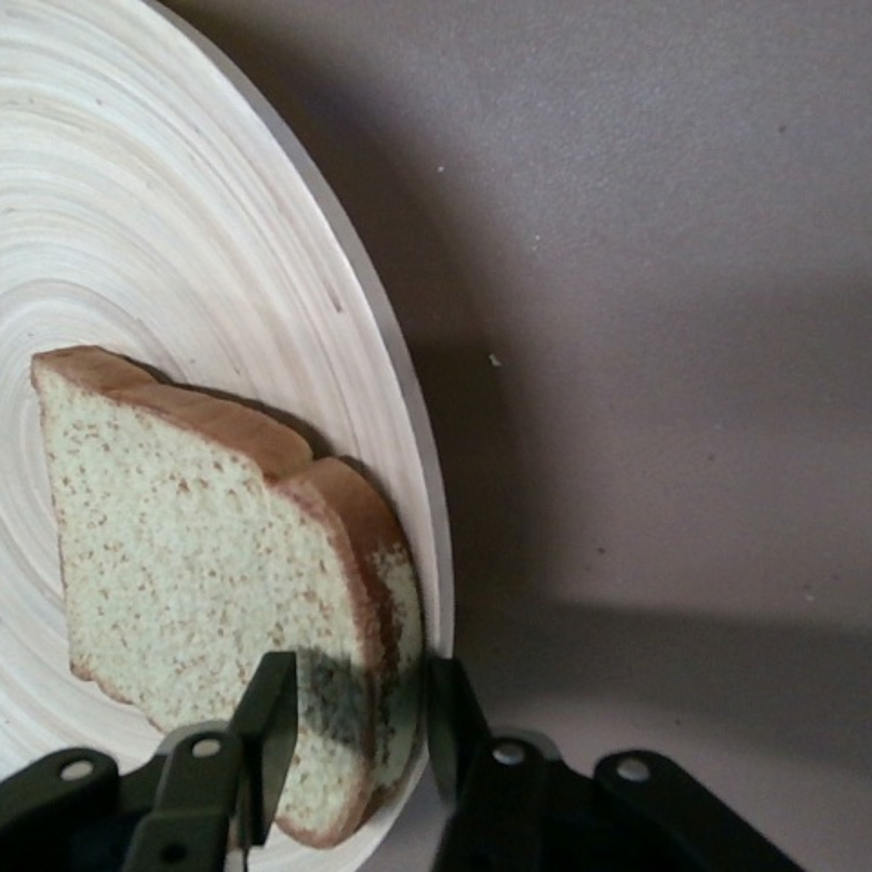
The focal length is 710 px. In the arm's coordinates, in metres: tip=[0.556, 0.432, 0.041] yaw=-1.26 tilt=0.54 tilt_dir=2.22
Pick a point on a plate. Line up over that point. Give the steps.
Plate: at (46, 218)
Spot straight below the gripper: (368, 694)
Gap right in the image ≈ -0.129 m
Gap up in the image ≈ 0.110 m
Image right, in the arm's axes = (cos(yaw), sin(yaw)) = (cos(-1.26), sin(-1.26)) = (0.306, -0.952)
Image up, in the arm's axes = (-sin(yaw), cos(yaw)) = (0.952, 0.306)
Move = gap right × image right + gap up × image up = -0.129 × (0.306, -0.952) + 0.110 × (0.952, 0.306) = (0.065, 0.156) m
Goal = tip + move = (0.556, 0.432) + (0.065, 0.156) = (0.621, 0.588) m
Length of the move = √(0.065² + 0.156²) = 0.169 m
Lined up already (within 0.02 m)? 0.169 ≥ 0.02, so no
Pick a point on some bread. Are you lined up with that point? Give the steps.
Bread: at (191, 545)
Spot straight below the gripper: (368, 694)
Gap right in the image ≈ -0.048 m
Gap up in the image ≈ 0.029 m
Image right, in the arm's axes = (cos(yaw), sin(yaw)) = (cos(-1.26), sin(-1.26)) = (0.306, -0.952)
Image up, in the arm's axes = (-sin(yaw), cos(yaw)) = (0.952, 0.306)
Move = gap right × image right + gap up × image up = -0.048 × (0.306, -0.952) + 0.029 × (0.952, 0.306) = (0.013, 0.055) m
Goal = tip + move = (0.556, 0.432) + (0.013, 0.055) = (0.569, 0.487) m
Length of the move = √(0.013² + 0.055²) = 0.057 m
Lined up (within 0.02 m)? 0.057 ≥ 0.02, so no
